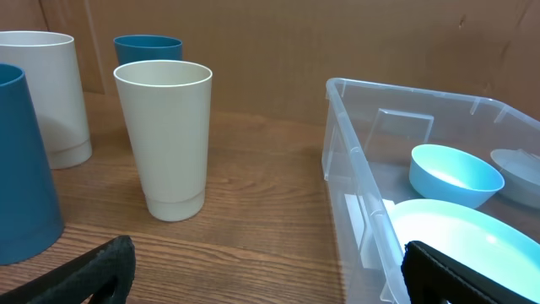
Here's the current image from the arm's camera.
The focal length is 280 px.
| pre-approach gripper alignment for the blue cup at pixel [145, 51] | left 6.3 inches, up 1.4 inches |
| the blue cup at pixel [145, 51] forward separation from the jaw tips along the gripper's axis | 11.6 inches |
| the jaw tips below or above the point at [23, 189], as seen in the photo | below |
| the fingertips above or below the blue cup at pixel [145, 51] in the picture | below |
